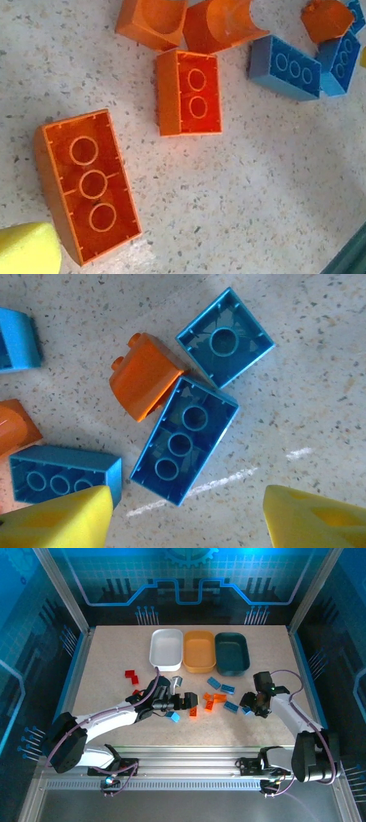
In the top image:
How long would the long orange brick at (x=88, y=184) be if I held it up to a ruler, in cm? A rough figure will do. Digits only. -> 6
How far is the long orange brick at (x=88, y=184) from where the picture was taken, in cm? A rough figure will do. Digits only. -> 17
